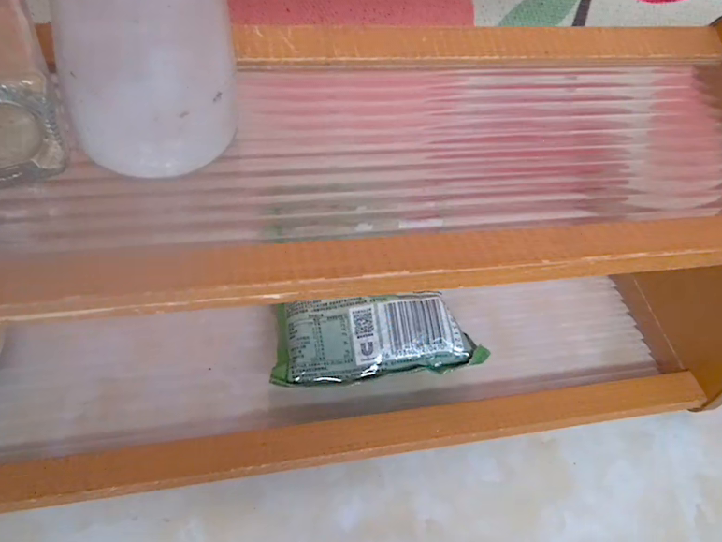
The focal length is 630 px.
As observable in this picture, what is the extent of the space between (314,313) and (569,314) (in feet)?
0.596

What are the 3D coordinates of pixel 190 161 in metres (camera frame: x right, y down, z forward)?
(-0.063, -0.038, 0.232)

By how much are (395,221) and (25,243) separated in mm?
132

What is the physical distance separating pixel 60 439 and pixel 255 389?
0.335 ft

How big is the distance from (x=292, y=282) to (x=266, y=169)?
2.39 inches

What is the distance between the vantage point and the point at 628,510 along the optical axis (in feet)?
1.146

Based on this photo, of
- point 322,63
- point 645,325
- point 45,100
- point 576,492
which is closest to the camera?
point 45,100

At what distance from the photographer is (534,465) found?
0.357m

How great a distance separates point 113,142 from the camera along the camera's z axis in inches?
8.69

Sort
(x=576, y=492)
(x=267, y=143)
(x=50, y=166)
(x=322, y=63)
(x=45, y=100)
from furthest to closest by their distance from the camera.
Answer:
(x=576, y=492), (x=322, y=63), (x=267, y=143), (x=50, y=166), (x=45, y=100)

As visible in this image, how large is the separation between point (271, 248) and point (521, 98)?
0.152 metres

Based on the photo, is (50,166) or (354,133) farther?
(354,133)

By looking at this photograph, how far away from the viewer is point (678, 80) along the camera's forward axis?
0.328 metres

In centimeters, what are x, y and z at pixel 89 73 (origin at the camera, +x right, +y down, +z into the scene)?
(-8.8, -6.0, 20.4)

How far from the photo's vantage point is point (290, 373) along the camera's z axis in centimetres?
33.7

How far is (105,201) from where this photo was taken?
0.748 ft

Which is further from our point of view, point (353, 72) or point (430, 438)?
point (430, 438)

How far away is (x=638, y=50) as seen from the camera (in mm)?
330

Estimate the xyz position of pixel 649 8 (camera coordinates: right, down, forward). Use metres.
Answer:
(0.204, -0.173, 0.450)

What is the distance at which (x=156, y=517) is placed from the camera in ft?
1.014

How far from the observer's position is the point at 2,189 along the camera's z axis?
0.727ft

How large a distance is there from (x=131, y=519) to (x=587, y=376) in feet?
0.906

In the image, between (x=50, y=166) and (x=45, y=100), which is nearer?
(x=45, y=100)
